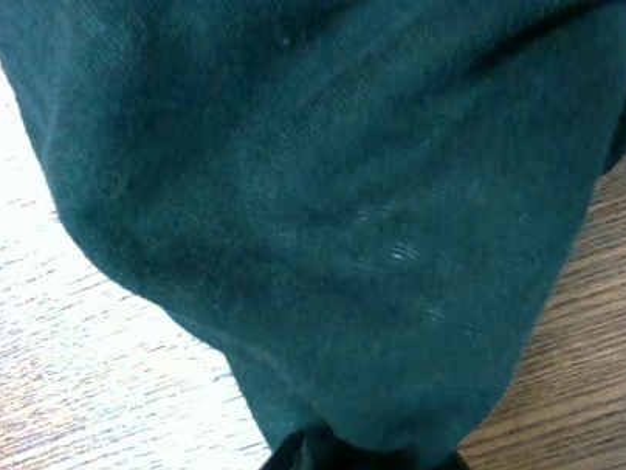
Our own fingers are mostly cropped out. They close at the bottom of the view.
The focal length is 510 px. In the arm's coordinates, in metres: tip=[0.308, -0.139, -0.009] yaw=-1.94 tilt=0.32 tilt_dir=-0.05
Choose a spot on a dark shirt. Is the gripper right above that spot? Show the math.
Dark shirt: pixel (341, 233)
Going straight down, the gripper lands at: (364, 457)
Gap right in the picture ≈ -0.003 m
Gap up in the picture ≈ 0.043 m
Picture right, in the arm's axes = (cos(yaw), sin(yaw)) = (cos(-1.94), sin(-1.94)) = (-0.361, -0.933)
Picture up, in the arm's axes = (-sin(yaw), cos(yaw)) = (0.933, -0.361)
Move = gap right × picture right + gap up × picture up = -0.003 × (-0.361, -0.933) + 0.043 × (0.933, -0.361) = (0.041, -0.013) m
Goal = tip + move = (0.308, -0.139) + (0.041, -0.013) = (0.349, -0.152) m
Length of the move = √(0.041² + (-0.013)²) = 0.043 m
Lined up (within 0.02 m)? 0.043 ≥ 0.02, so no
